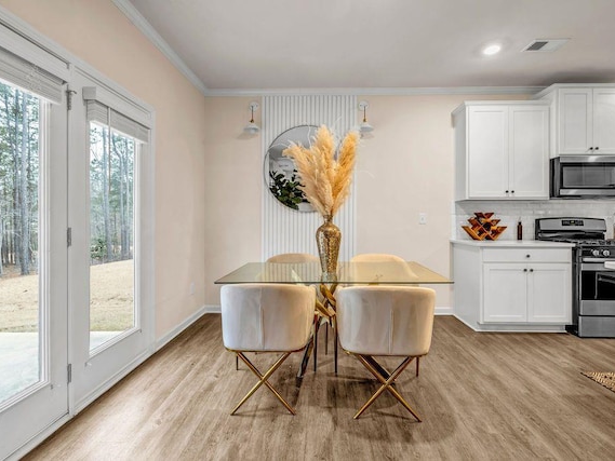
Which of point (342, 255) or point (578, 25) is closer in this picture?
point (578, 25)

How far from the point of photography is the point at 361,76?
13.4 feet

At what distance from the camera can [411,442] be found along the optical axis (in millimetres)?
1888

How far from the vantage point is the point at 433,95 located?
14.6ft

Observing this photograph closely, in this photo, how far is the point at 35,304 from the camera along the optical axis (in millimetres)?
1903

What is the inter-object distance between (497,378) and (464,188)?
2164mm

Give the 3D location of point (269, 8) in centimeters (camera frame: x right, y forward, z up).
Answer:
(-28, 278, 162)

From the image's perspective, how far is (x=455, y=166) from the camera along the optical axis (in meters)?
4.45

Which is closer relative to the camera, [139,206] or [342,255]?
[139,206]

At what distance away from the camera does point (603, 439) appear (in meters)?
1.92

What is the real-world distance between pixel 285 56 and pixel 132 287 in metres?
2.47

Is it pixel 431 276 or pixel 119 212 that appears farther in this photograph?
pixel 119 212

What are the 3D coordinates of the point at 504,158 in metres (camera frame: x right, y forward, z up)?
(2.10, 4.08, 0.77)

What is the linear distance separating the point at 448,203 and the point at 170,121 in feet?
10.3

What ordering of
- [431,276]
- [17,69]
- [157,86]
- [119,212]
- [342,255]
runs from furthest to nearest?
[342,255] > [157,86] > [119,212] > [431,276] > [17,69]

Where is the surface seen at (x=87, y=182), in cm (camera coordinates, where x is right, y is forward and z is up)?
(-131, 228, 28)

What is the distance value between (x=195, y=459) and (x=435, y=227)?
356 cm

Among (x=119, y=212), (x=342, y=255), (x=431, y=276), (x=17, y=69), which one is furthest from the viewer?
(x=342, y=255)

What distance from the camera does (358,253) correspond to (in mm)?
4507

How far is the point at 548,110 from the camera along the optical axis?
404cm

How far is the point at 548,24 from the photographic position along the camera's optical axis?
2.99 m

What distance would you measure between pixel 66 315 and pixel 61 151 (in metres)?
0.89

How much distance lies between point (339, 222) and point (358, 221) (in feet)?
0.73
